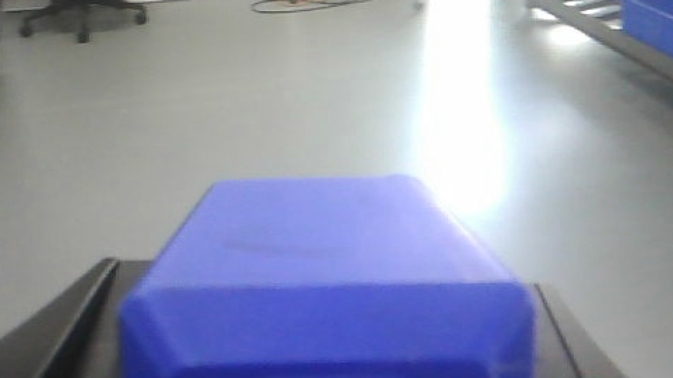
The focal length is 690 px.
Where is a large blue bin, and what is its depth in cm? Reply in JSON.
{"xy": [326, 345], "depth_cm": 7.2}
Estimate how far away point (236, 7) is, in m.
3.851
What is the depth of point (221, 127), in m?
2.523
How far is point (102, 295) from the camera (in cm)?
10.9
